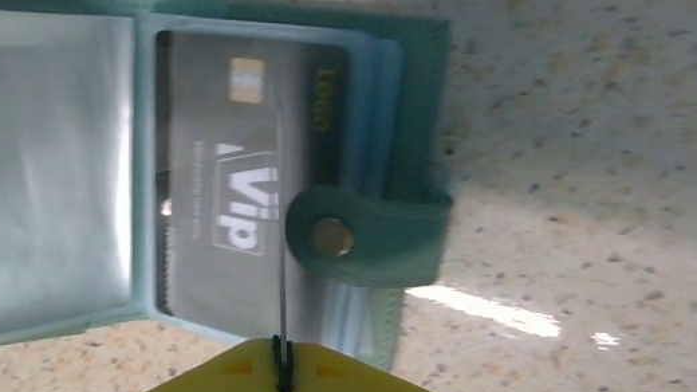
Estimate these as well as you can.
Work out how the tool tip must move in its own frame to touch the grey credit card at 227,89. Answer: Left: 16 mm, up: 32 mm and forward: 64 mm.
